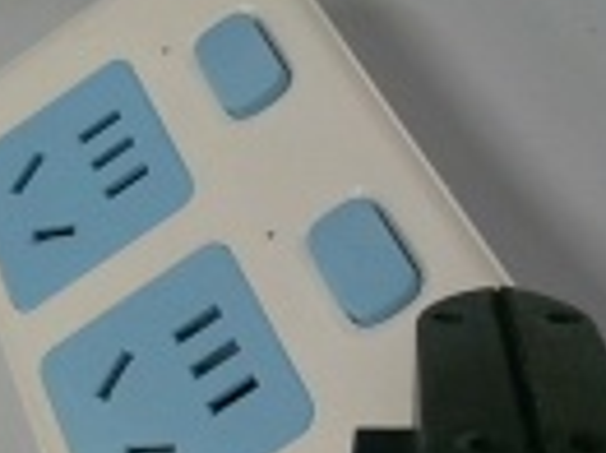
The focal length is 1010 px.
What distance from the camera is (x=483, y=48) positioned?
18.0 cm

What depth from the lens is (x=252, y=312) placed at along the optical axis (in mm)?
142

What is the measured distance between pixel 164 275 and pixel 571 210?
0.066m

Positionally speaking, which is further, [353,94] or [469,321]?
[353,94]

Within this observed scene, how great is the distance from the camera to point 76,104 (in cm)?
17.2

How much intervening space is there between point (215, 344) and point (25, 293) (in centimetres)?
3.5

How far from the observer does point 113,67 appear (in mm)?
172

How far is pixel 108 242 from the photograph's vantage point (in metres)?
0.157

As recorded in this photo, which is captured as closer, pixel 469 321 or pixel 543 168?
pixel 469 321

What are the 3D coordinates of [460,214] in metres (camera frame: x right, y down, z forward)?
(0.022, -0.001, 0.137)

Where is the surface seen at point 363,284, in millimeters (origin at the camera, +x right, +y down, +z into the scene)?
(8, 8, 136)

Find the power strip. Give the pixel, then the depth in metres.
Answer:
(154,275), 0.151 metres

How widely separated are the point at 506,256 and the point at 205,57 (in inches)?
2.27

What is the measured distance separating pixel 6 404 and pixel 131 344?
0.052m

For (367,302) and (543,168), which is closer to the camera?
(367,302)

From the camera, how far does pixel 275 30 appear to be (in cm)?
16.2

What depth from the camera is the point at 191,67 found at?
0.165 meters

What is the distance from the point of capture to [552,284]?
158 millimetres
